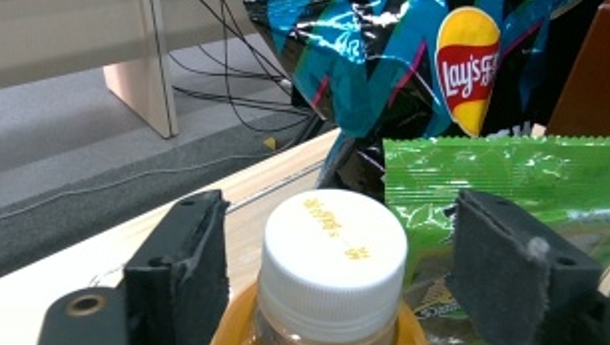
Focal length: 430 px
[request] which one closer to camera, the green packet @ (563,178) or the surface at (180,306)?
[reply] The surface at (180,306).
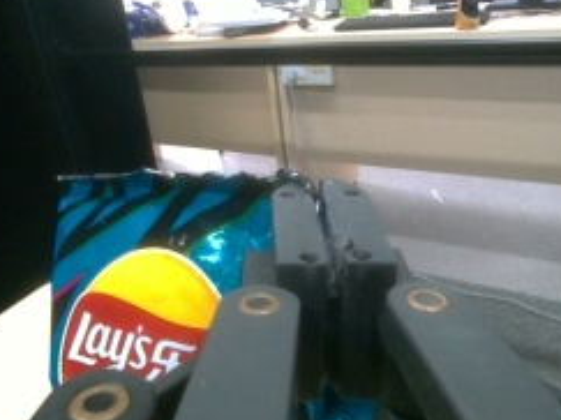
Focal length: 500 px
[request] which one closer to camera, the crinkled bag @ (132,310) or the surface at (476,144)?
[reply] The crinkled bag @ (132,310).
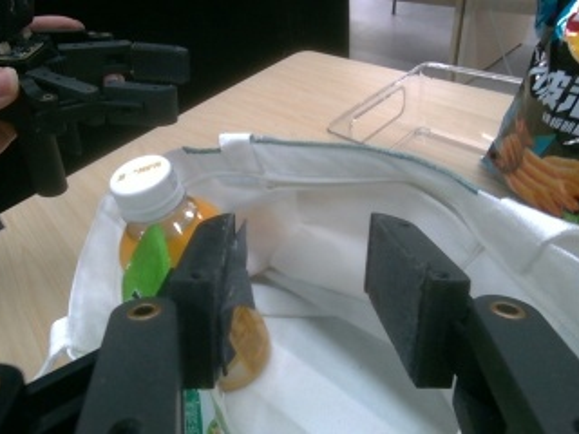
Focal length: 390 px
[request] which one closer to camera, the bottle @ (156,217) or the surface at (120,93)?
[reply] The bottle @ (156,217).
